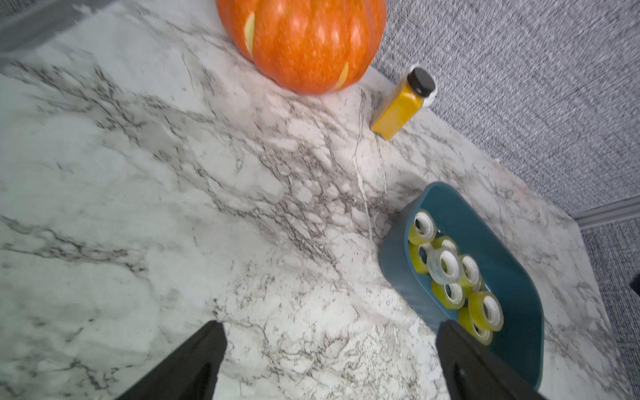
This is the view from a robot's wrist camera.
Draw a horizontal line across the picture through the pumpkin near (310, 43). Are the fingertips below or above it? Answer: below
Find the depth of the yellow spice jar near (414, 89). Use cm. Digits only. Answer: 31.5
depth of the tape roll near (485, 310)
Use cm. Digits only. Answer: 32.0
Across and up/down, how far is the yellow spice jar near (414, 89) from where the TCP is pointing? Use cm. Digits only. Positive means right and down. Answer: [12.3, -8.0]
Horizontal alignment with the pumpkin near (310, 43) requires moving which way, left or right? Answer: left
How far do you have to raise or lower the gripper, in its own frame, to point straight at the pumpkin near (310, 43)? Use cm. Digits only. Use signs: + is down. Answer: -12.5
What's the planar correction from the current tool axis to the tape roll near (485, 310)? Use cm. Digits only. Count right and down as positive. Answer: [22.6, 18.3]
